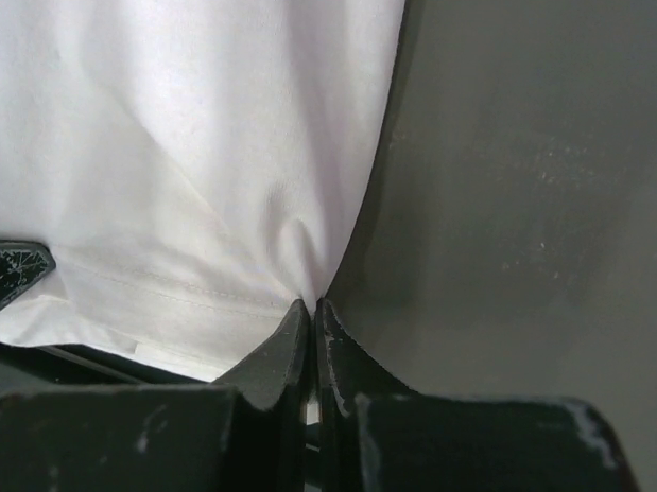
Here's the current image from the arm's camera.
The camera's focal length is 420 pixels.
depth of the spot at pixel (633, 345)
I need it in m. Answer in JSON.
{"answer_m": 0.129}

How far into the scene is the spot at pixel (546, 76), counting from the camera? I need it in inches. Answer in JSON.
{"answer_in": 4.5}

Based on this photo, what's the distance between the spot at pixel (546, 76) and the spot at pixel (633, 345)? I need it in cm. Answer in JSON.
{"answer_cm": 8.6}

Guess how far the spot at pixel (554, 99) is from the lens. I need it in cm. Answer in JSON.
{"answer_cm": 11.5}

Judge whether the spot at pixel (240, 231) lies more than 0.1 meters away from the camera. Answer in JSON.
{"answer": true}

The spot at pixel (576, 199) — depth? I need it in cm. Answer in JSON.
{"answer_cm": 12.1}

